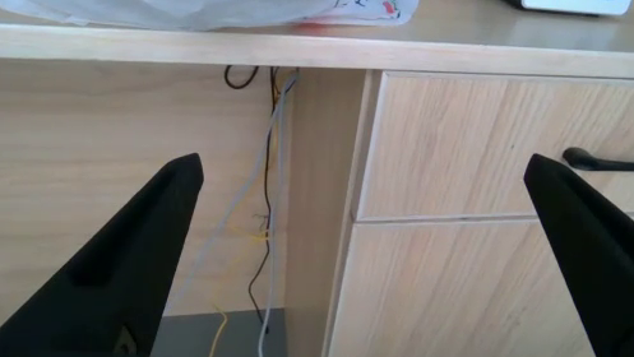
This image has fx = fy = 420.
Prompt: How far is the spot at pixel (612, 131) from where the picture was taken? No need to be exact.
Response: It's 32 centimeters away.

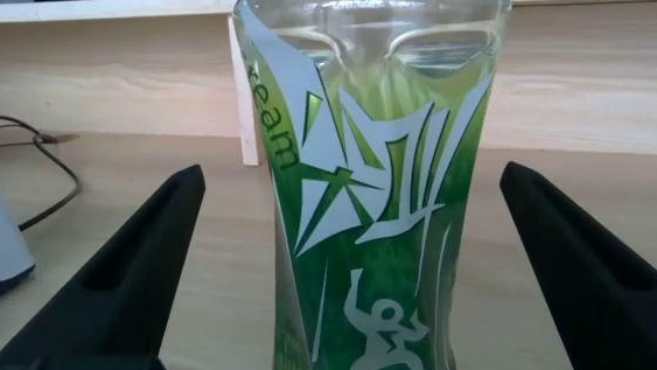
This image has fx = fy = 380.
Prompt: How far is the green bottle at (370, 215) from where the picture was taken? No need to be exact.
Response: It's 9 centimeters away.

